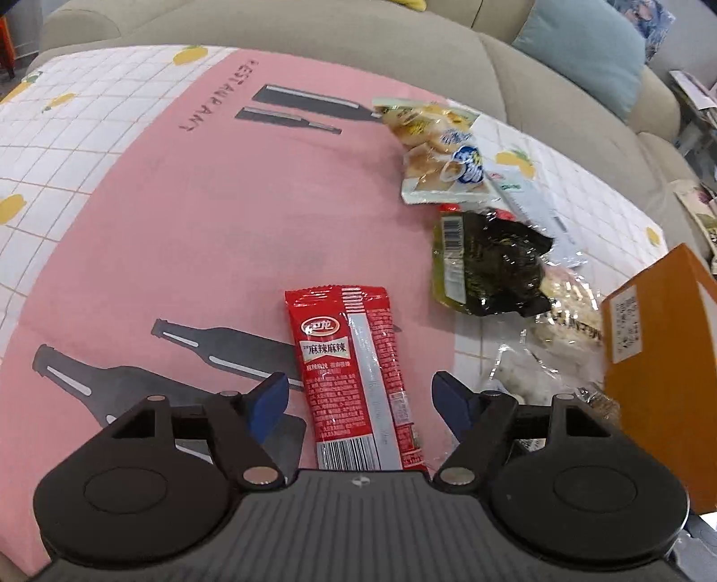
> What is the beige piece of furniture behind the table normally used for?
Sitting and relaxing
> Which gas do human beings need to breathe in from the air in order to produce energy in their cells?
Oxygen
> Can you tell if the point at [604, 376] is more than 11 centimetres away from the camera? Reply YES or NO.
YES
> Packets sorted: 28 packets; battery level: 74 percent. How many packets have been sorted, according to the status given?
28 packets
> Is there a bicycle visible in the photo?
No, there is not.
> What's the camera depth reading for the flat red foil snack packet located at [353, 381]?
About 17.4 centimetres.
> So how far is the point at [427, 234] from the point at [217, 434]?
Roughly 21.5 centimetres.
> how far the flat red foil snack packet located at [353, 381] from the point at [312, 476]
The distance is about 11.4 centimetres.
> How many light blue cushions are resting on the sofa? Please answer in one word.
One
